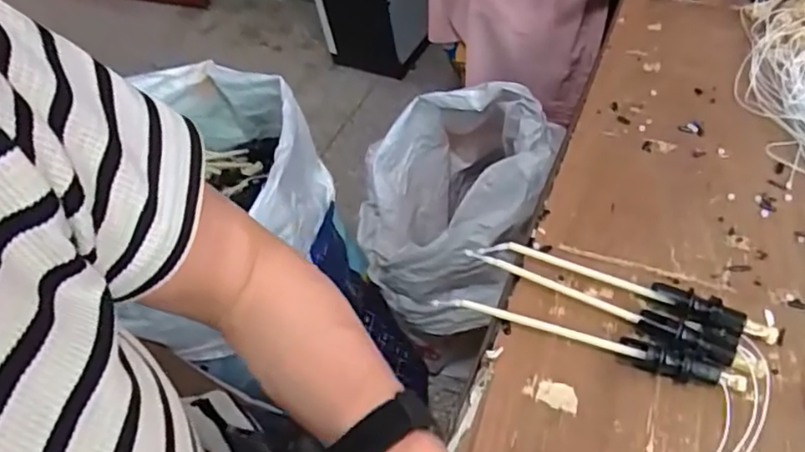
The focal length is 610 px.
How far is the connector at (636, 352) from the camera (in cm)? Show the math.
Edges: (456, 299), (746, 388)
Real size ~ 21.9 cm
Size in the image = sqrt((746 - 456)**2 + (388 - 299)**2) = 303 px
Depth = focal length * real size / size in the image = 610 * 21.9 / 303 = 44.1 cm
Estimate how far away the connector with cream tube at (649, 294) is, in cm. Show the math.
Edges: (465, 252), (780, 339)
Real size ~ 24.7 cm
Size in the image = sqrt((780 - 465)**2 + (339 - 252)**2) = 327 px
Depth = focal length * real size / size in the image = 610 * 24.7 / 327 = 46.1 cm
